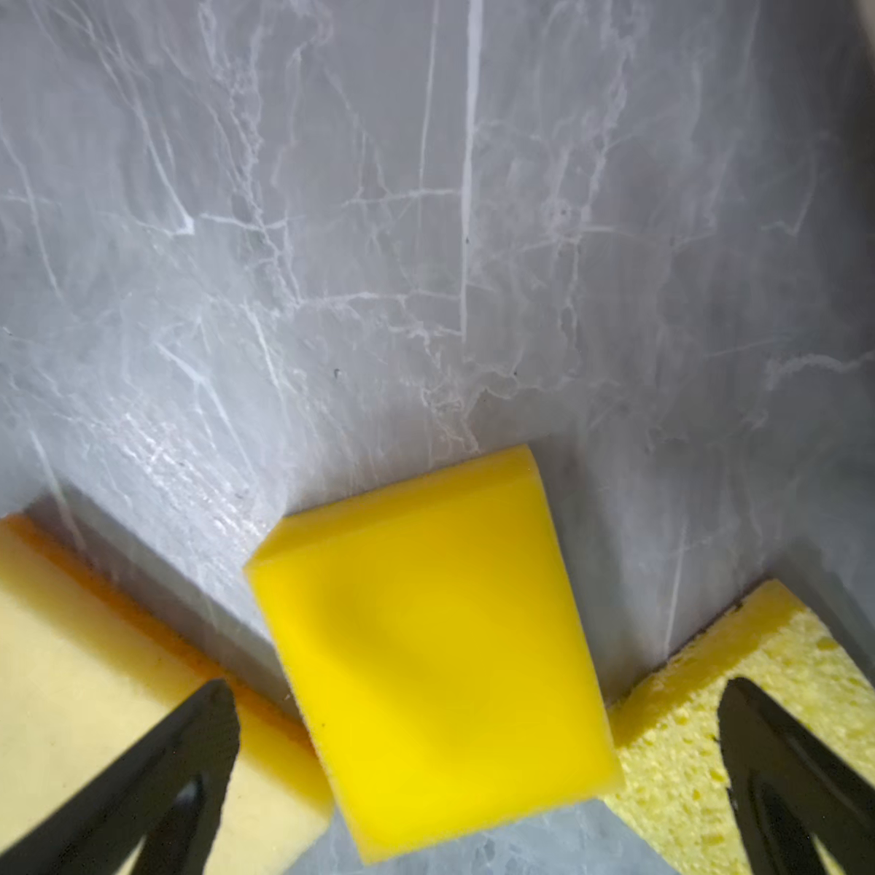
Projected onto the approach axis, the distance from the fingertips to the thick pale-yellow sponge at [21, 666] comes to 20 mm.
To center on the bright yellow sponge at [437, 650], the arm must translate left.
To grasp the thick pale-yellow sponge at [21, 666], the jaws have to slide left.
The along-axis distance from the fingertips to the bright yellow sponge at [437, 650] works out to 24 mm.
